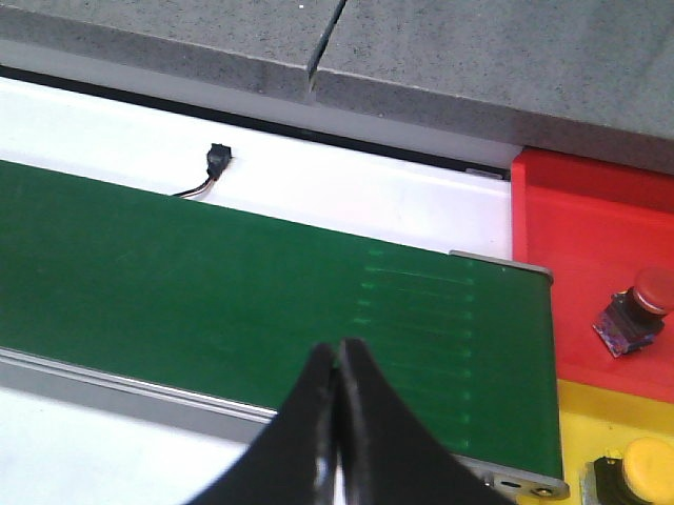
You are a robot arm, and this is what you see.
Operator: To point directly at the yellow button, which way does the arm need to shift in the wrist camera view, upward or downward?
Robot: Down.
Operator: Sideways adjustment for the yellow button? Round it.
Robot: 18 cm right.
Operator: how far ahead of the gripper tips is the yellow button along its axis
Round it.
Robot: 14 cm.
